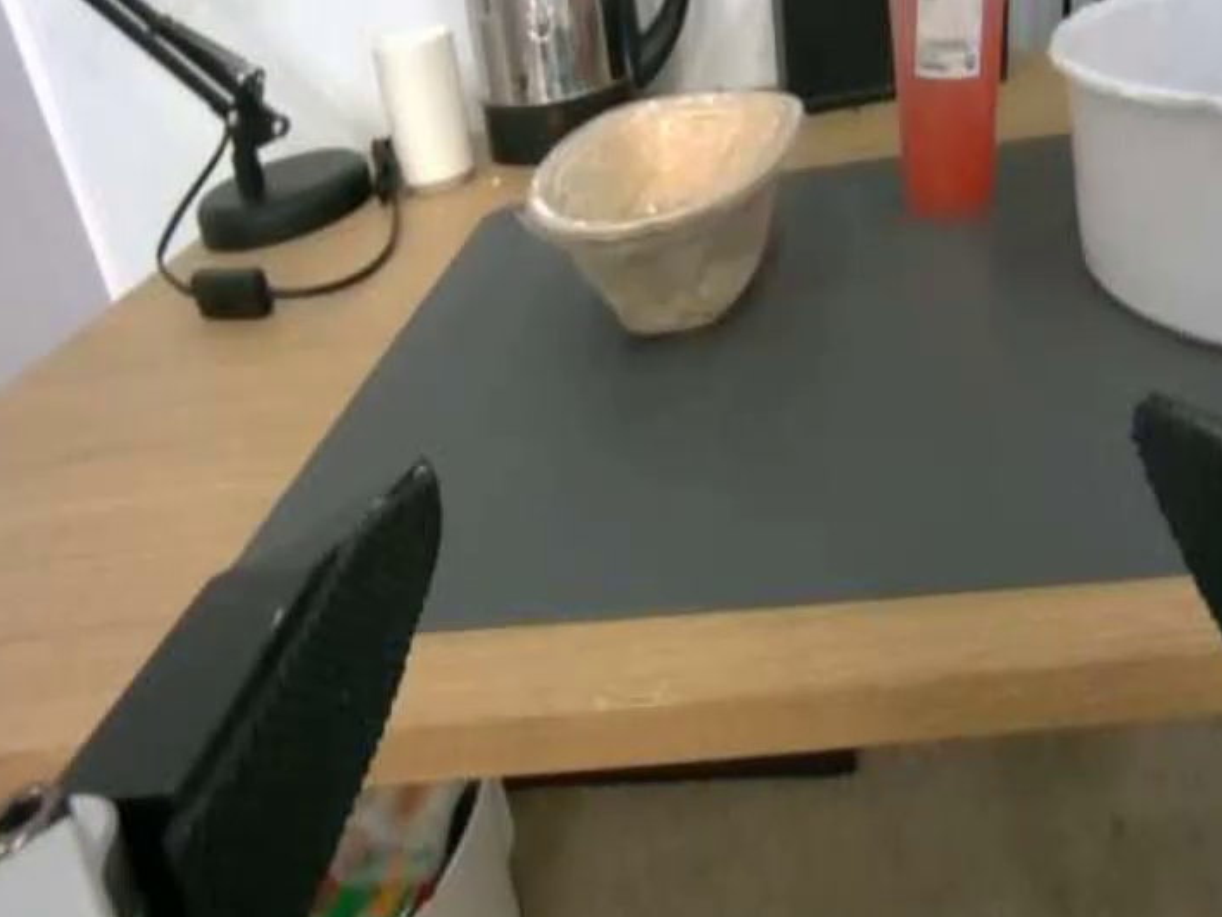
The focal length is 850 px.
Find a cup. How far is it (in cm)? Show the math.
Pixel: (416, 64)
Edges: (388, 116), (464, 101)
Size in pixels = sqrt((464 - 388)^2 + (116 - 101)^2) = 77 px
True size ≈ 6.4 cm
Distance from the camera = focal length * true size / size in pixels = 850 * 6.4 / 77 = 70.6 cm
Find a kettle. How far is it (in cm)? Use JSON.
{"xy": [566, 52], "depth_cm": 74.3}
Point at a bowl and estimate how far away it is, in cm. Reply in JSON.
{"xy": [623, 177], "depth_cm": 53.5}
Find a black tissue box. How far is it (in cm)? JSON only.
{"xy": [831, 18], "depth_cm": 73.8}
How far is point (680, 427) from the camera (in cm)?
38.9
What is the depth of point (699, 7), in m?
0.864
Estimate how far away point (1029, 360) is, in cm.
39.3
